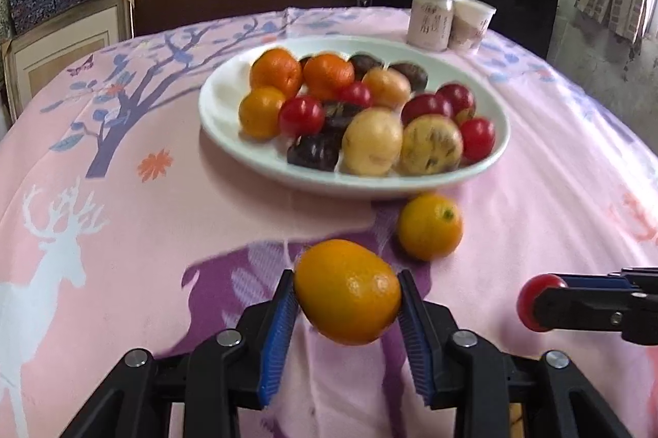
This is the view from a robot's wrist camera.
[request] For which would a laser rangefinder at the camera measure a longer light flight time: the oval orange citrus fruit at pixel (347, 292) or the loose round orange at pixel (429, 227)?
[reply] the loose round orange
[request] A robot reported the loose round orange at pixel (429, 227) as the less distant object compared with the oval orange citrus fruit at pixel (347, 292). Was that report accurate?
[reply] no
